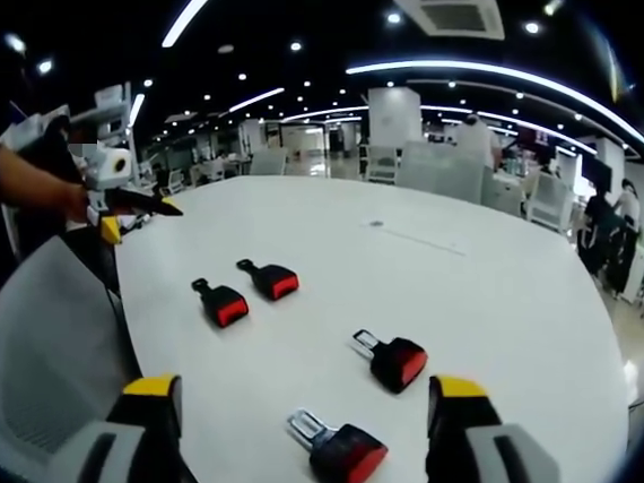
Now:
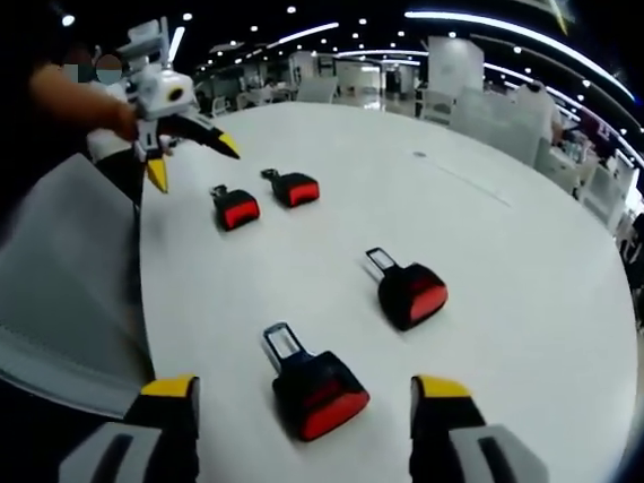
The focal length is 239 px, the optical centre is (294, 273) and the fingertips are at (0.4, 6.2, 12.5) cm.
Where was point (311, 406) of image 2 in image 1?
[348, 464]
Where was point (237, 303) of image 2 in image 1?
[252, 398]
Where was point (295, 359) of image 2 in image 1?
[320, 436]
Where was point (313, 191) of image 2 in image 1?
[293, 283]
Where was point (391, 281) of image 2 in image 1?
[380, 357]
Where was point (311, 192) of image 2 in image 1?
[291, 284]
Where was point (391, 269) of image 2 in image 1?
[377, 347]
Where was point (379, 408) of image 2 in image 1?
[395, 458]
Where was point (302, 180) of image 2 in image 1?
[281, 273]
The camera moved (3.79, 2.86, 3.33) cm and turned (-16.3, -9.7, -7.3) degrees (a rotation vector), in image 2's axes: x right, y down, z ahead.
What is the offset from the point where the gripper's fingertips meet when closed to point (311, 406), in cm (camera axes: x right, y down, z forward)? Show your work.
Match in image 1: (348, 464)
Lens distortion: too large to triangulate
Estimated depth ≈ 11.8 cm
Right of the camera ≈ 0.9 cm
Down from the camera ≈ 7.4 cm
Offset = (right, down, depth) - fingertips = (0.9, 7.4, 11.8) - (0.4, 6.2, 12.5) = (0.5, 1.2, -0.7) cm
If I closed now, would that point be between the fingertips? maybe
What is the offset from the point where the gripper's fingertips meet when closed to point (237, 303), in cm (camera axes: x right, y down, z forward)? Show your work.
Match in image 1: (252, 398)
Lens distortion: too large to triangulate
Estimated depth ≈ 21.4 cm
Right of the camera = (x - centre x) × depth / focal length = (237 - 294) × 21.4 / 239 = -5.1 cm
Down from the camera = (y - centre y) × depth / focal length = (303 - 273) × 21.4 / 239 = 2.7 cm
Offset = (right, down, depth) - fingertips = (-5.1, 2.7, 21.4) - (0.4, 6.2, 12.5) = (-5.5, -3.5, 8.9) cm
If I closed now, would that point be between the fingertips? no
